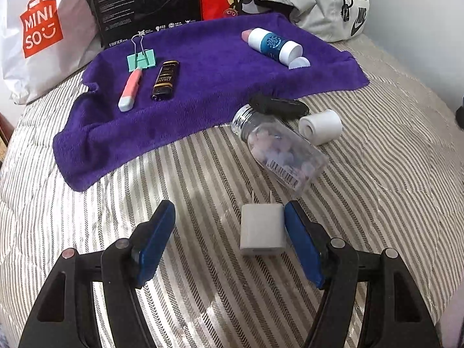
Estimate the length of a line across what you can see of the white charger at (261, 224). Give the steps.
Physical span: about 2.6 cm
Edge pixels: (240, 224), (284, 224)
Apparent span = 284 - 240 = 44 px
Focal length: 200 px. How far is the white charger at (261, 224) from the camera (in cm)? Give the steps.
Distance = focal length * physical span / apparent span = 200 * 2.6 / 44 = 11.8 cm
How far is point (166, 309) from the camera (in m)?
0.096
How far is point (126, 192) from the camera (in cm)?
14.7
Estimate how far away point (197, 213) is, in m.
0.139
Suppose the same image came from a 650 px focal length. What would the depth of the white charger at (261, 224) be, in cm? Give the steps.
Distance = focal length * physical span / apparent span = 650 * 2.6 / 44 = 38.4 cm
